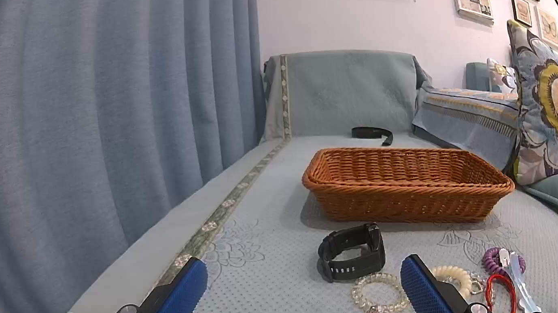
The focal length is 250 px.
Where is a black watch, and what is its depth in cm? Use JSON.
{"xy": [357, 267], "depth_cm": 21.5}
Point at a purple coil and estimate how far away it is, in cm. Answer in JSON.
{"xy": [490, 259], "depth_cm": 19.9}
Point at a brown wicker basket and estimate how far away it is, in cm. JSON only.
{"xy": [404, 185], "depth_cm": 26.9}
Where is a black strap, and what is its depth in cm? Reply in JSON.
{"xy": [361, 132], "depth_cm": 106.9}
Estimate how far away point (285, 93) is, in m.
1.186
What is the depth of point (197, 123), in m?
0.722
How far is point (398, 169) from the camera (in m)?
0.428
